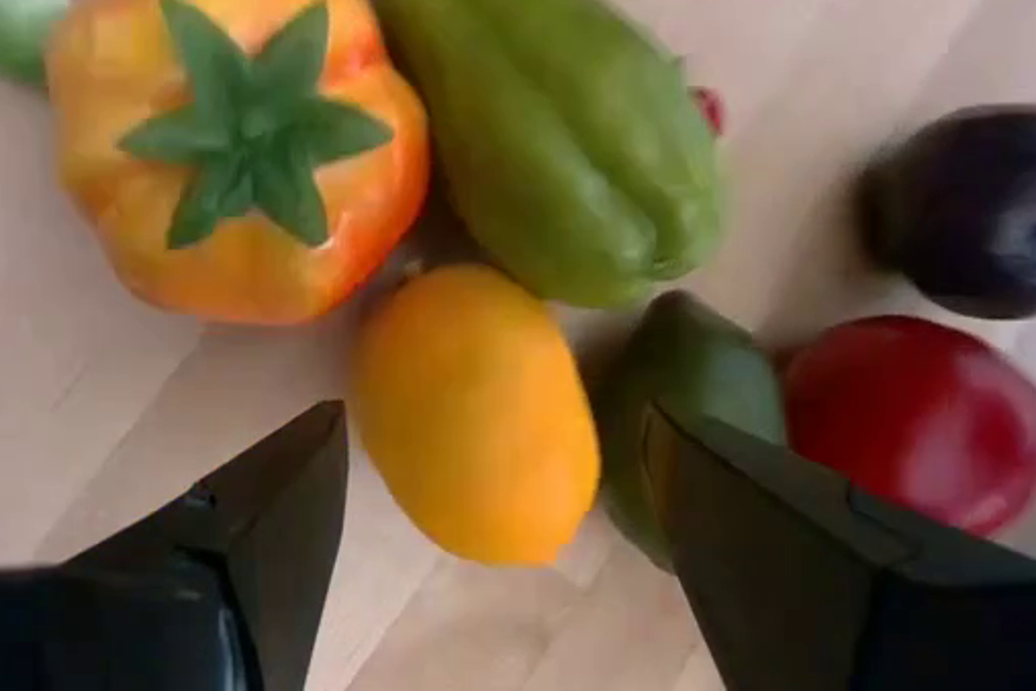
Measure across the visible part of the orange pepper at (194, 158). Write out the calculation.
True size: about 6.7 cm
Opposite edges: (87, 214), (387, 60)
Size in the image = sqrt((387 - 87)^2 + (214 - 60)^2) = 337 px
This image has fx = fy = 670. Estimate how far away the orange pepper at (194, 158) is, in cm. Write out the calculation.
Distance from the camera = focal length * true size / size in the image = 670 * 6.7 / 337 = 13.3 cm
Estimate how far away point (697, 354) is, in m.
0.175
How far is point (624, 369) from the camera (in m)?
0.183
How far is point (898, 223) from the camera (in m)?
0.211
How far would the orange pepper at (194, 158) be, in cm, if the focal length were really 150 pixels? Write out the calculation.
Distance from the camera = focal length * true size / size in the image = 150 * 6.7 / 337 = 3.0 cm
